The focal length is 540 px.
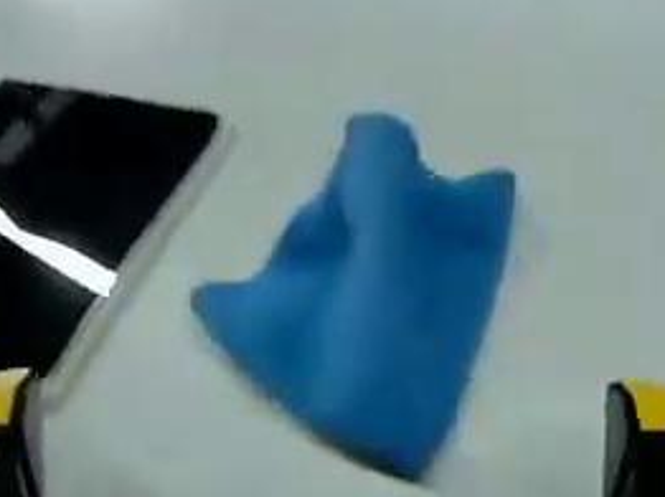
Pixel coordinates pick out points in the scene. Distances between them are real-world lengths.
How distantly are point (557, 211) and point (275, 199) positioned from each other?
4.35 inches

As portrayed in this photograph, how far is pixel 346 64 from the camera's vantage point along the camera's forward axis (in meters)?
0.254

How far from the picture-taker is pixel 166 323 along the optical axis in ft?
0.635

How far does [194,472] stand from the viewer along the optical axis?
0.159 m

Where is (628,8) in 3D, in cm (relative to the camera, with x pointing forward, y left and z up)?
(23.6, -16.3, 12.1)

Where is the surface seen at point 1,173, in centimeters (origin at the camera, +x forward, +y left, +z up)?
(26.3, 18.9, 3.6)

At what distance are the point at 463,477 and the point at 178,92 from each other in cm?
23.2

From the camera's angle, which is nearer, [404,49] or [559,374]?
[559,374]

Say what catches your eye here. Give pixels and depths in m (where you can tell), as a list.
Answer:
- blue cleaning cloth (374, 290): 0.163 m
- dark mirror (39, 199)
- white table (653, 6): 0.233 m

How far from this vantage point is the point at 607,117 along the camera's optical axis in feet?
0.659

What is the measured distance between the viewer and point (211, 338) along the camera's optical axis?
18.6 centimetres

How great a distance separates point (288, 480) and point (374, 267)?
0.072 m

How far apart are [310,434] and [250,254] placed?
0.245ft

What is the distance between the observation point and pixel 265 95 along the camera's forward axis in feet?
0.837

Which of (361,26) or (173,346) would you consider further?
(361,26)

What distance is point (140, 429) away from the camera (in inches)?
6.73

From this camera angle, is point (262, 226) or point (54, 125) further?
point (54, 125)

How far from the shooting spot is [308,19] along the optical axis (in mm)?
286
